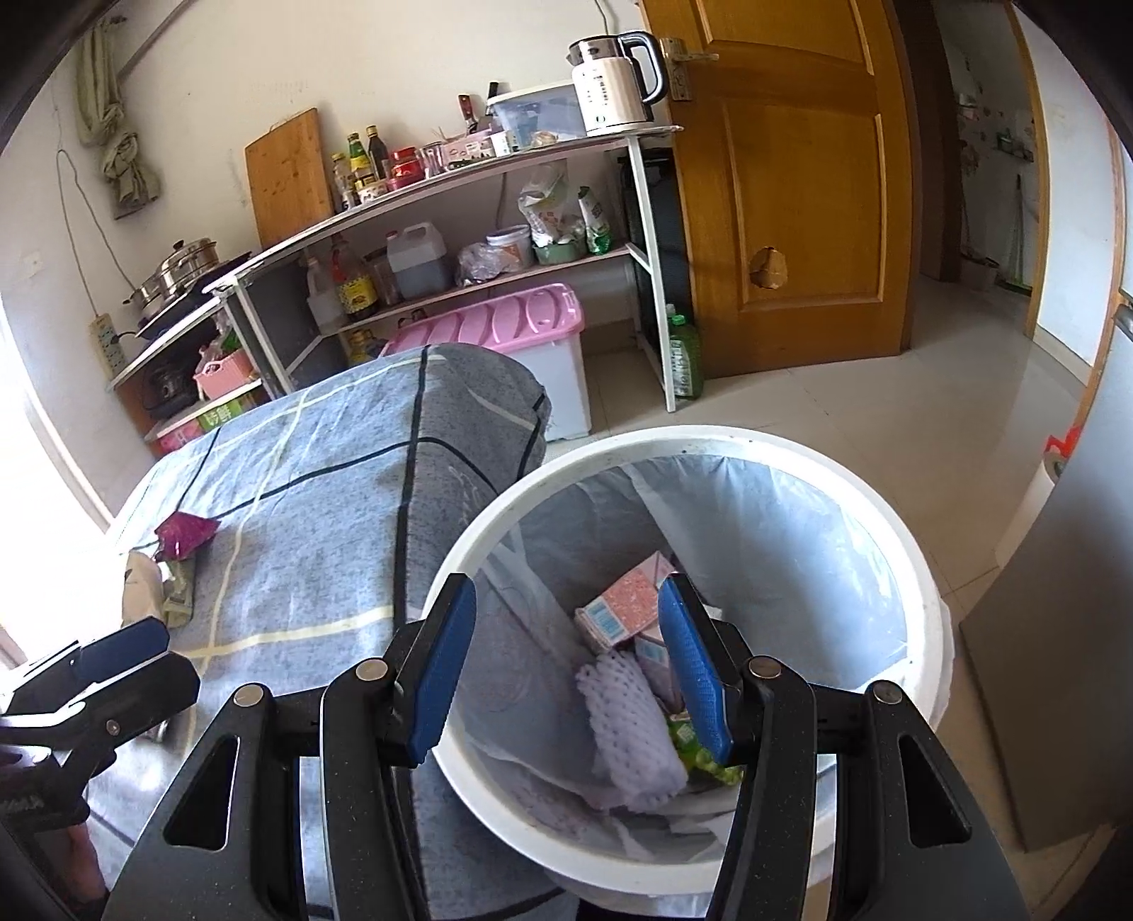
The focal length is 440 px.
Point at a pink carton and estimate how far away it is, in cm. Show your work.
Pixel: (631, 603)
Edges: (613, 583), (646, 629)
Apparent size = sqrt((646 - 613)**2 + (629 - 583)**2) = 57 px
Actual size ~ 3.6 cm
Depth = focal length * actual size / apparent size = 440 * 3.6 / 57 = 27.8 cm
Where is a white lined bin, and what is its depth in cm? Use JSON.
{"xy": [709, 436], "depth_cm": 24.8}
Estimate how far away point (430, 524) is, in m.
0.26
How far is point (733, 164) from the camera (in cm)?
79.3
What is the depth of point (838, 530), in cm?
20.1
